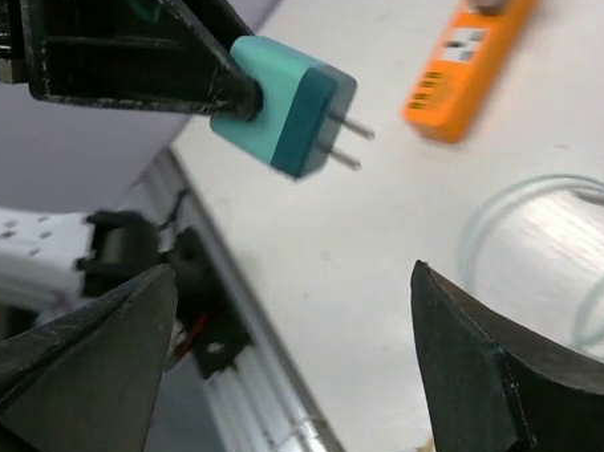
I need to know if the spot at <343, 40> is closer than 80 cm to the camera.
yep
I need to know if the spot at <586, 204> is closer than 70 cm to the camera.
yep
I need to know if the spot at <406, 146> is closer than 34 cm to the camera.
nope
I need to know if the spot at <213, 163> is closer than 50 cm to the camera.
nope
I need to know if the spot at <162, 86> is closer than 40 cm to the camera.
yep
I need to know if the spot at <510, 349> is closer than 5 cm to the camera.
nope
